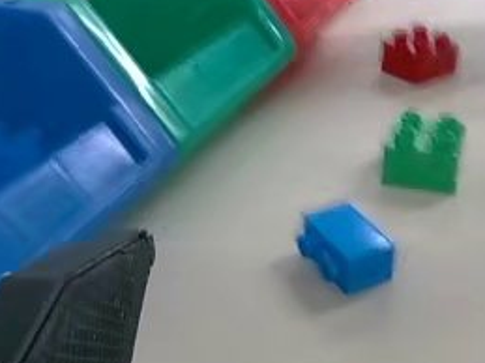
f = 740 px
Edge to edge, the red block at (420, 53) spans 3.0 centimeters.
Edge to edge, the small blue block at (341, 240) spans 3.5 centimeters.
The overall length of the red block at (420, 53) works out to 4.2 centimeters.
